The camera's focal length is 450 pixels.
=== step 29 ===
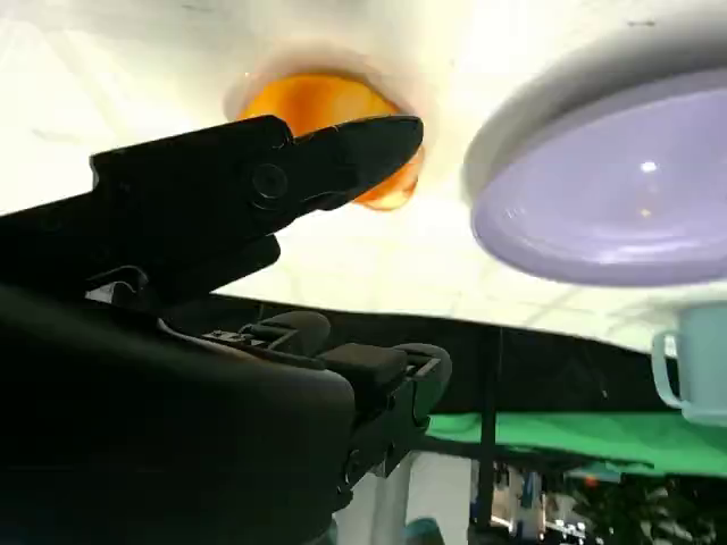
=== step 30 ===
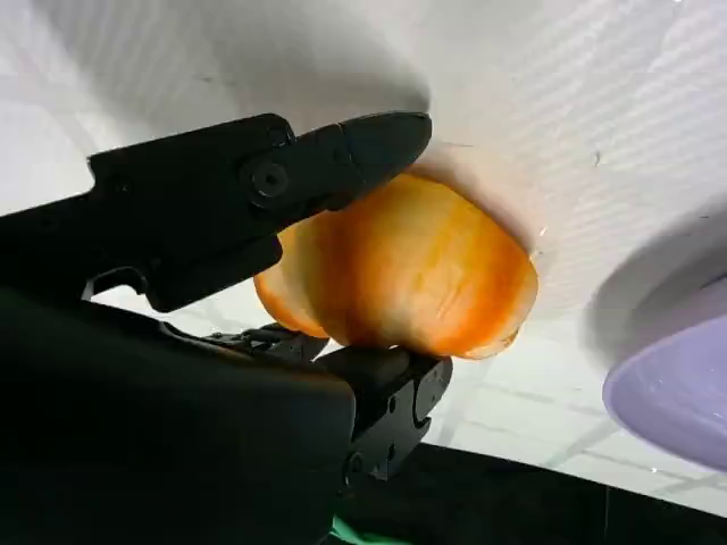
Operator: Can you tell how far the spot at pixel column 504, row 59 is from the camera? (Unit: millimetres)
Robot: 106
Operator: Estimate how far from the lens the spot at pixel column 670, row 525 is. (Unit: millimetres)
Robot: 639
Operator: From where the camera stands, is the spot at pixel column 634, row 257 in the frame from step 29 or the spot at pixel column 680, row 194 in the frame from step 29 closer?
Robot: spot at pixel column 680, row 194 in the frame from step 29
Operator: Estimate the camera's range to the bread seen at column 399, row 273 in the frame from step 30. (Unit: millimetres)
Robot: 123
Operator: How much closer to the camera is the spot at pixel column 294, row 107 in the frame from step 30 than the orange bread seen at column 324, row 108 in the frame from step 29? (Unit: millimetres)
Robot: 66
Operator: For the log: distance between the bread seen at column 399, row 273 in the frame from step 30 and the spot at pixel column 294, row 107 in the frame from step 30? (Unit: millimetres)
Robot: 61
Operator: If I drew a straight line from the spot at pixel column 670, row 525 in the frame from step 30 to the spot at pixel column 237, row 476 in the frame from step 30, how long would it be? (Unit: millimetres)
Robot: 810
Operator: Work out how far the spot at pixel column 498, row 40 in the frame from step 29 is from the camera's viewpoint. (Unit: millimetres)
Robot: 179
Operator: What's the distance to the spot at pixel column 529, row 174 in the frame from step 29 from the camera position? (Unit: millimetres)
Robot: 248
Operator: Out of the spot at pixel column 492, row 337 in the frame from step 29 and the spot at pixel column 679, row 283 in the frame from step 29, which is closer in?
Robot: spot at pixel column 679, row 283 in the frame from step 29
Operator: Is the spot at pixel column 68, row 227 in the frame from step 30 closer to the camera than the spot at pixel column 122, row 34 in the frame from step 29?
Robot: yes
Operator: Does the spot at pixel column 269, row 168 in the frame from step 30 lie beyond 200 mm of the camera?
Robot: no
